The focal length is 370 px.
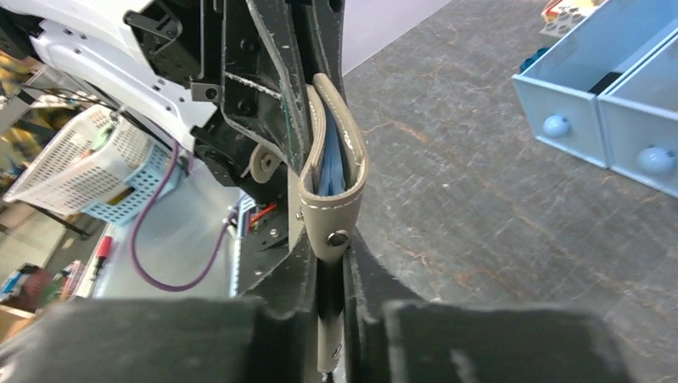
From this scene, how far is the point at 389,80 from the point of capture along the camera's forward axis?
56.8cm

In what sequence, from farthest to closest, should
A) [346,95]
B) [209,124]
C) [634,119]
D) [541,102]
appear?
[346,95] > [209,124] > [541,102] > [634,119]

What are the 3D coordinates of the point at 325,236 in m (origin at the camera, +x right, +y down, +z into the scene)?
(-0.004, 0.013, 0.103)

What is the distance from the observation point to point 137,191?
76.6cm

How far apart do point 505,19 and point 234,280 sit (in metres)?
0.50

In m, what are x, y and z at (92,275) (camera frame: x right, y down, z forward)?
(-0.491, 0.168, 0.721)

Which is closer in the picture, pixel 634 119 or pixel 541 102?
pixel 634 119

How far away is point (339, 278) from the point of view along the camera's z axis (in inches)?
4.43

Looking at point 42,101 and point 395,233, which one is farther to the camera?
point 42,101

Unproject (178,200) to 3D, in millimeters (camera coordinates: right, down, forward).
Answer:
(-327, 18, 742)

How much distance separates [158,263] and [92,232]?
11.500 ft

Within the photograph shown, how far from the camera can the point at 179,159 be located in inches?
31.81

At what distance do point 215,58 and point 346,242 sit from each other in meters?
0.14

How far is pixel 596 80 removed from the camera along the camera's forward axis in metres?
0.33

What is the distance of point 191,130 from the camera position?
0.41 metres

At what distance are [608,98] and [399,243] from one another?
0.671 ft

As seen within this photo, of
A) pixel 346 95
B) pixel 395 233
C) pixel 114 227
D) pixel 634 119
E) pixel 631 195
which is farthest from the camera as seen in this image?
pixel 114 227

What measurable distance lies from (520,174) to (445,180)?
0.07 m

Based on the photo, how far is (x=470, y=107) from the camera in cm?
42.8

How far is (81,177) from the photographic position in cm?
70.5

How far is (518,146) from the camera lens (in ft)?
1.17

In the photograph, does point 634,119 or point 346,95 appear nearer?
point 634,119

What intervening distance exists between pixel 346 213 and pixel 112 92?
439 millimetres
